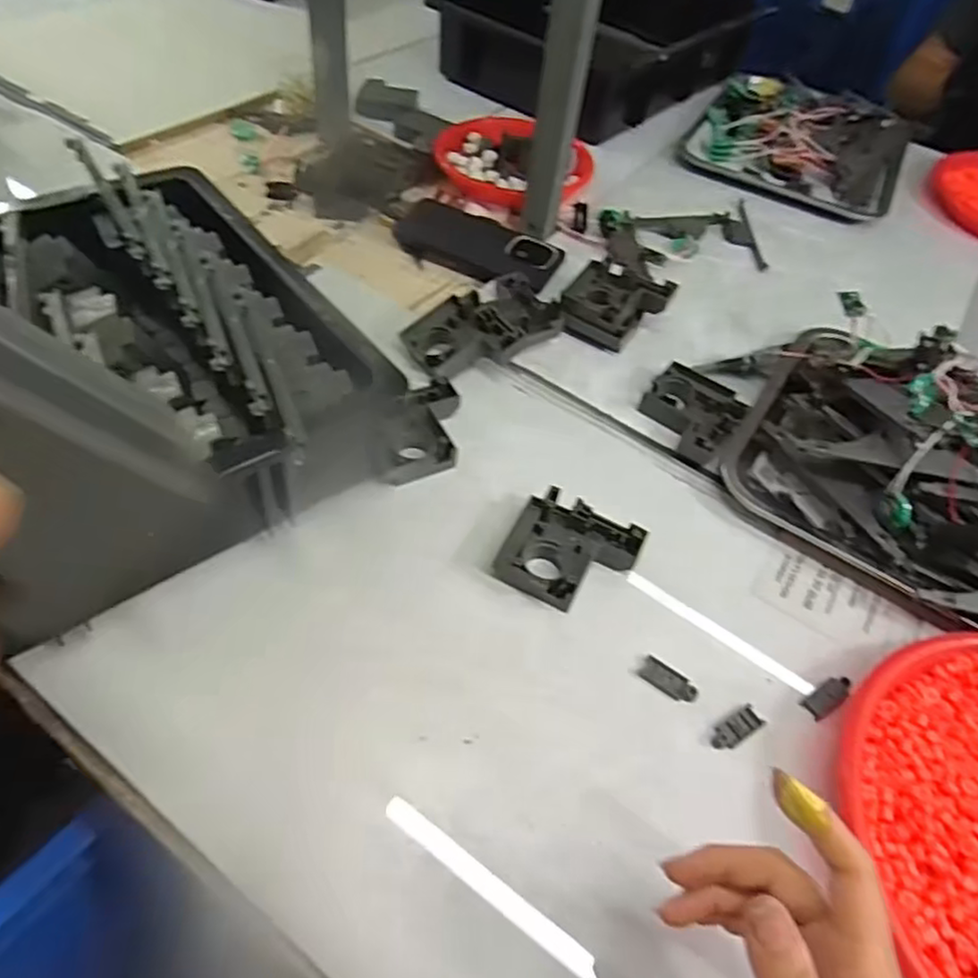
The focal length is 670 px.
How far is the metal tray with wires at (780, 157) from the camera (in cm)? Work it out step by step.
Opposite edges: (692, 124), (894, 194)
True size ≈ 28.2 cm
Apparent size = √((894 − 692)² + (194 − 124)²) = 214 px
Depth = focal length × true size ÷ apparent size = 670 × 28.2 ÷ 214 = 88.3 cm
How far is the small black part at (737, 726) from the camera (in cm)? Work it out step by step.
Opposite edges: (711, 746), (756, 712)
True size ≈ 3.3 cm
Apparent size = √((756 − 711)² + (746 − 712)²) = 56 px
Depth = focal length × true size ÷ apparent size = 670 × 3.3 ÷ 56 = 39.5 cm
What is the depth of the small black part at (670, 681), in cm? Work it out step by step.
Opposite edges: (640, 662), (696, 699)
True size ≈ 4.1 cm
Apparent size = √((696 − 640)² + (699 − 662)²) = 67 px
Depth = focal length × true size ÷ apparent size = 670 × 4.1 ÷ 67 = 41.0 cm
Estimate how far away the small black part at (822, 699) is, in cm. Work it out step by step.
Opposite edges: (809, 713), (849, 679)
True size ≈ 3.2 cm
Apparent size = √((849 − 809)² + (713 − 679)²) = 52 px
Depth = focal length × true size ÷ apparent size = 670 × 3.2 ÷ 52 = 41.2 cm
